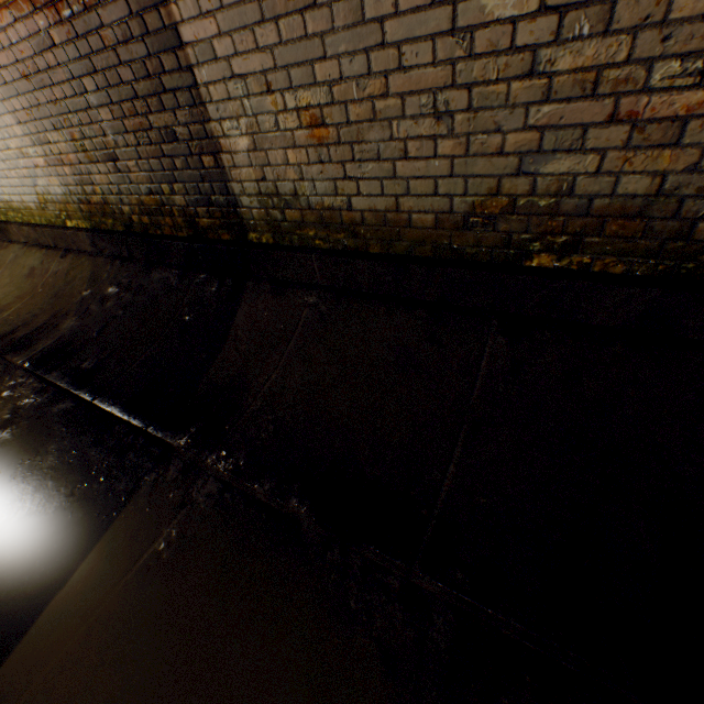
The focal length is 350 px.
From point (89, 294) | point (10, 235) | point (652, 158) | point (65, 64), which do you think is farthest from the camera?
point (10, 235)

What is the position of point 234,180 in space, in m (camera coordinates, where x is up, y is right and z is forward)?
(1.21, -0.83, 2.50)

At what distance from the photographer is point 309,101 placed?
74.4 inches

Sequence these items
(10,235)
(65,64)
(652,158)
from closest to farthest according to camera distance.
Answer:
(652,158) → (65,64) → (10,235)

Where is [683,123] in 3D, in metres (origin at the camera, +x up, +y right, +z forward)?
(0.84, 1.21, 1.29)

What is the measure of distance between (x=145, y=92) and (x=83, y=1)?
0.52 metres

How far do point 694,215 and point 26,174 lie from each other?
573 cm

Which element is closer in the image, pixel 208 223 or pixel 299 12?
pixel 299 12

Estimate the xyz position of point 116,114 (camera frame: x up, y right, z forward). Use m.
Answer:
(1.78, -1.77, 2.65)

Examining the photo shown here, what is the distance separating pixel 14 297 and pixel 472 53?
17.4 ft

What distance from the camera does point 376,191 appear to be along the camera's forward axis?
2.04m

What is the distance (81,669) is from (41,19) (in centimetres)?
383

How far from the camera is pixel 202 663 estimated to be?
1.41 m

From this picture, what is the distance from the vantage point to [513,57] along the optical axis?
139 centimetres

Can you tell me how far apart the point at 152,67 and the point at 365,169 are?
5.13 ft

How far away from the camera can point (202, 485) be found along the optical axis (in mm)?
2027

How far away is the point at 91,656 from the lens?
4.88ft

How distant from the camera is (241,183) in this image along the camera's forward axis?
2.48m

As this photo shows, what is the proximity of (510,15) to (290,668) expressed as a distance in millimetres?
2614

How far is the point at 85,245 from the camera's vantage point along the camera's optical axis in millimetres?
4078

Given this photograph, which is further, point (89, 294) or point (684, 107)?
point (89, 294)

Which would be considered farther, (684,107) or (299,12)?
(299,12)

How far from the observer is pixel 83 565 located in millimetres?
1787
